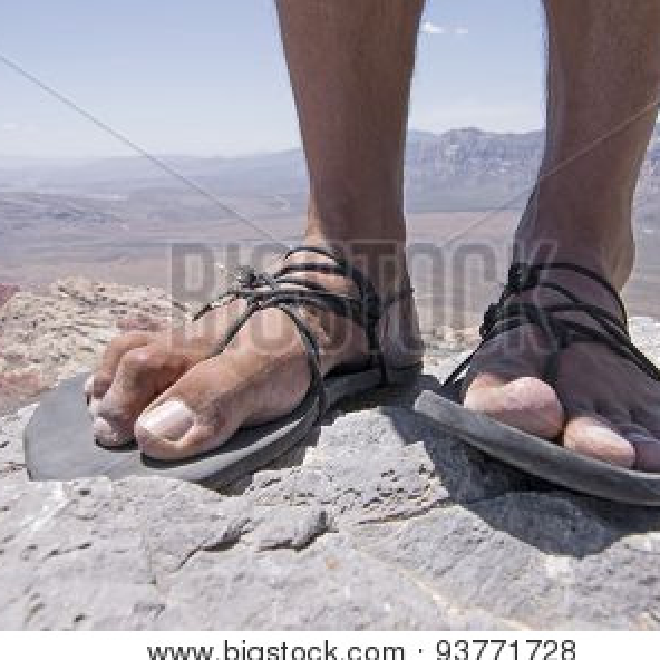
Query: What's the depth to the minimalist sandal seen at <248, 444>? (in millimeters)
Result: 688
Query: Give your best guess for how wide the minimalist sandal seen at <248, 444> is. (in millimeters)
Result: 94
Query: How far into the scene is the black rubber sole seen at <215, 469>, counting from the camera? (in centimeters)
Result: 66.3
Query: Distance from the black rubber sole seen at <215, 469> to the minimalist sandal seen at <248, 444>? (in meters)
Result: 0.031
